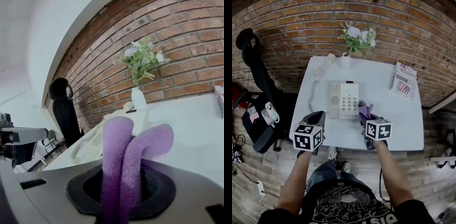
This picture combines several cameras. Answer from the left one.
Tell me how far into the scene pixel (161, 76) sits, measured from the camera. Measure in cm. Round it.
37
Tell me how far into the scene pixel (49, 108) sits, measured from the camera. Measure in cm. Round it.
215
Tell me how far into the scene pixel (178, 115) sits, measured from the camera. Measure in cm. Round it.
24
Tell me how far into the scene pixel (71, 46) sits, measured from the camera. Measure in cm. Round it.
64
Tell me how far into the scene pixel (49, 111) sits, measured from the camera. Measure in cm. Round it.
227
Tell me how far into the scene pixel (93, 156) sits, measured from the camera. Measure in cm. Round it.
19
